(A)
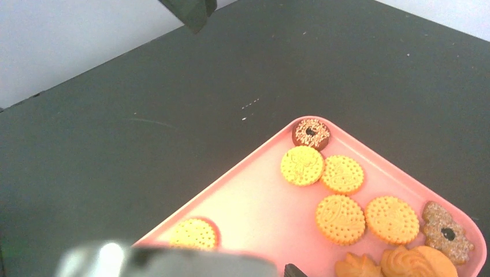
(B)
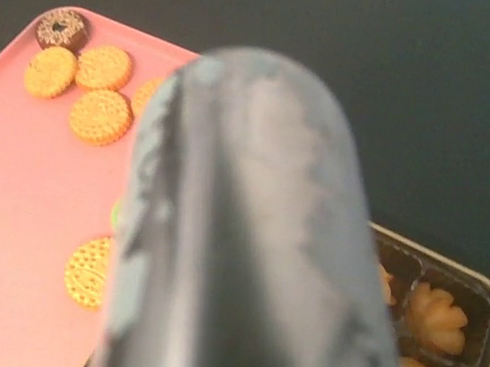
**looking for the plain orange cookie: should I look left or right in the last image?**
Left

